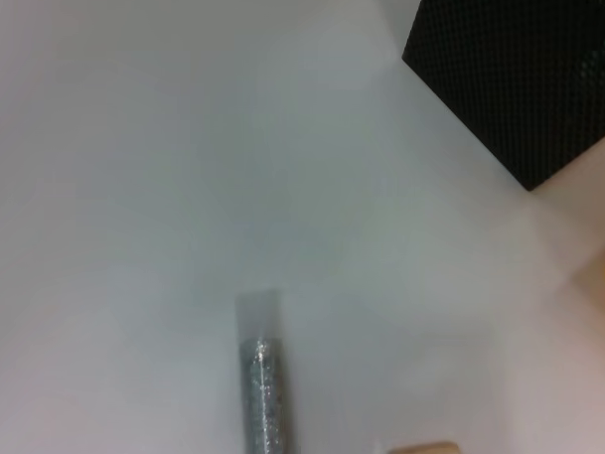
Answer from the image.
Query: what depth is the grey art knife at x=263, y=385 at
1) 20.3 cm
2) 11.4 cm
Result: 1) 20.3 cm
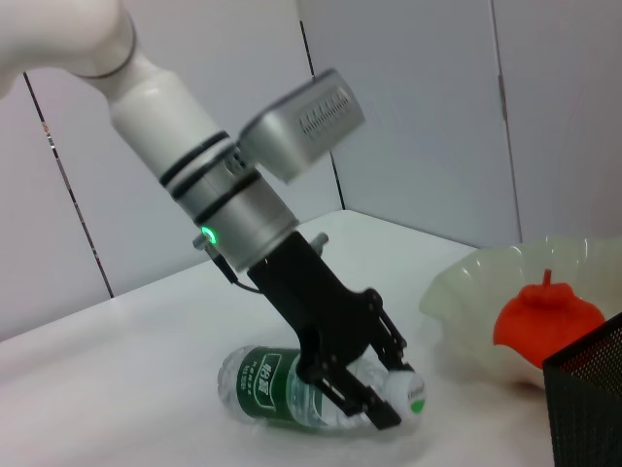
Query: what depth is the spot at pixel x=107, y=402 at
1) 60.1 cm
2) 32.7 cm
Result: 1) 60.1 cm
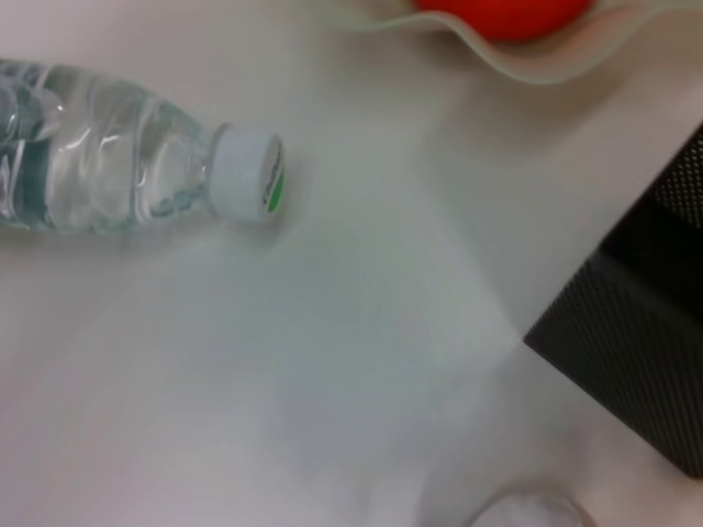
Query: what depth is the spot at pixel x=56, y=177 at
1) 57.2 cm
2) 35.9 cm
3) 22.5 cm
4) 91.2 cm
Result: 3) 22.5 cm
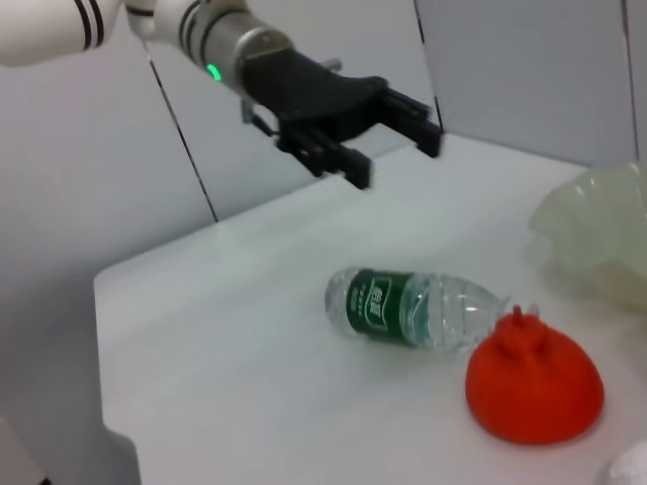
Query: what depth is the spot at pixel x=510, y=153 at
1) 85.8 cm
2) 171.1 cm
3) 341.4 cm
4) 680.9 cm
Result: 1) 85.8 cm
